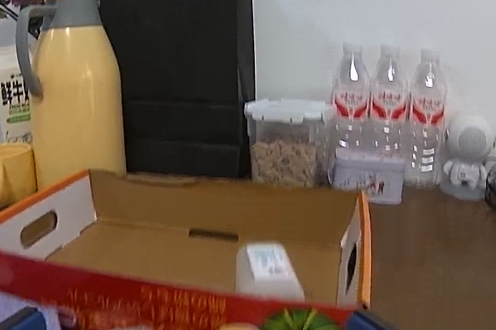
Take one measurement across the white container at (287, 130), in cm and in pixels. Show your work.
Real span ≈ 11.7 cm
Edge pixels: (250, 139), (328, 145)
Span in pixels = √((328 − 250)² + (145 − 139)²) = 78 px
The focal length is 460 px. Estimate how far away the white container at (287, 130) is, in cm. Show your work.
Depth = focal length × real span / span in pixels = 460 × 11.7 / 78 = 69.0 cm
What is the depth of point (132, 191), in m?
0.547
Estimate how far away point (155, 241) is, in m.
0.524
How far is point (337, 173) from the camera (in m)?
0.641
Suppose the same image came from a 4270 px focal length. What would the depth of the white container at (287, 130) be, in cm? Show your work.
Depth = focal length × real span / span in pixels = 4270 × 11.7 / 78 = 640.5 cm
